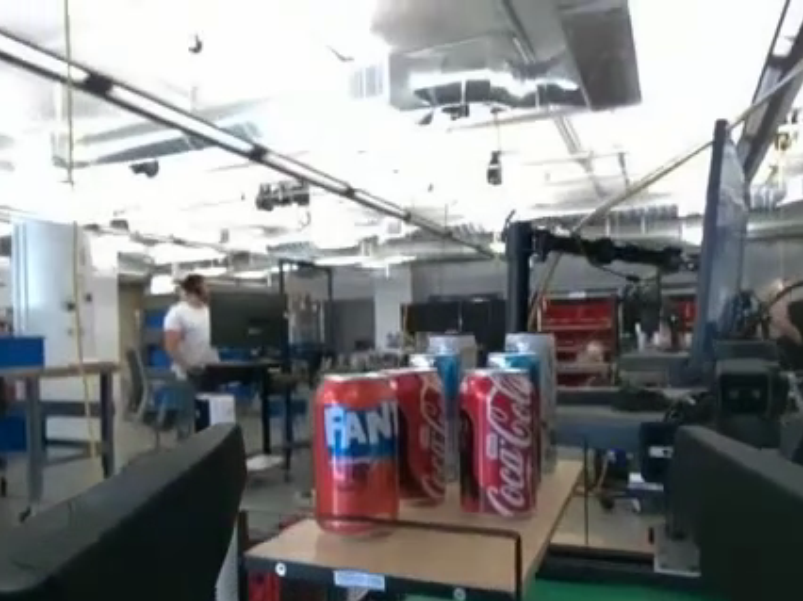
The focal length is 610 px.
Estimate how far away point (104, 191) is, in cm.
437.5
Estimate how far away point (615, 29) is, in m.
2.857
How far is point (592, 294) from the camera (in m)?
3.517
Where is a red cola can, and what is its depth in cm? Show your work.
Location: (498, 396)
Endpoints: (458, 441), (536, 443)
Size in pixels = sqrt((536 - 458)**2 + (443 - 441)**2) = 78 px
Physical size ~ 6.5 cm
Depth = focal length * physical size / size in pixels = 610 * 6.5 / 78 = 50.8 cm
